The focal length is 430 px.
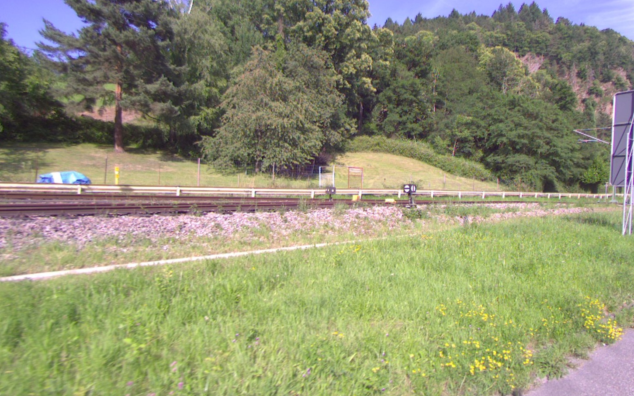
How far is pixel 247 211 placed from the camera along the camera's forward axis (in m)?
10.7

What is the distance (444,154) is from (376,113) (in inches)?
482

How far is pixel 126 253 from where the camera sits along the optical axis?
6.67m

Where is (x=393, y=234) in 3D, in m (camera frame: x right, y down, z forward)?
(1.77, 0.82, 9.96)

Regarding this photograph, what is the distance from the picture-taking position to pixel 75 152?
36.7m

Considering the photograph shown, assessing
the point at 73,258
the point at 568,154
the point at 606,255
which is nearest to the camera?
the point at 73,258

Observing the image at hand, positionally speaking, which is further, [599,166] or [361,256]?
[599,166]

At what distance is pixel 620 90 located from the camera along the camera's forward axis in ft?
45.9

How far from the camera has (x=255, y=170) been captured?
40.2m

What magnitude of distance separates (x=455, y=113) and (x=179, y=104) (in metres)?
43.0

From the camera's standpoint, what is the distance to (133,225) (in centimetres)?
809

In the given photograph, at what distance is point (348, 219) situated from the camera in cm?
1175

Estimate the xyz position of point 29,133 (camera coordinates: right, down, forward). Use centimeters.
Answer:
(-2424, -526, 3769)

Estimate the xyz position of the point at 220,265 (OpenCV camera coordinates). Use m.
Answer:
(-1.37, 0.92, 6.22)

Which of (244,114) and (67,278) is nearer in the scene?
(67,278)

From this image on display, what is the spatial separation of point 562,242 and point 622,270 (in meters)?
1.70

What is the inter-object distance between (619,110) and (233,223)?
13.2 meters

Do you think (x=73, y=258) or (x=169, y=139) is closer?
(x=73, y=258)

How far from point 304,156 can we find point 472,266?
3175 cm

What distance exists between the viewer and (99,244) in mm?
7066

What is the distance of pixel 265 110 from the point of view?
36.4 meters

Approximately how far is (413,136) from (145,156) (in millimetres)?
47314

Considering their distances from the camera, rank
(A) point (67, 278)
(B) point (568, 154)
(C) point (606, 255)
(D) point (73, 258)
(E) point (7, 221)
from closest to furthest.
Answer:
1. (A) point (67, 278)
2. (D) point (73, 258)
3. (E) point (7, 221)
4. (C) point (606, 255)
5. (B) point (568, 154)
